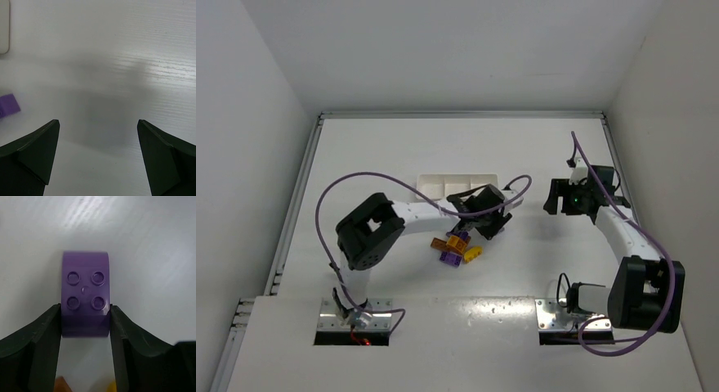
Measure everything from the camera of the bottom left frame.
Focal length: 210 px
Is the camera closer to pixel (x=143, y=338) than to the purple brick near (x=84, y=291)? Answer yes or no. Yes.
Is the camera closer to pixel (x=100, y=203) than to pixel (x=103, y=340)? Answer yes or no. Yes.
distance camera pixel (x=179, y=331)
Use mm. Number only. 180
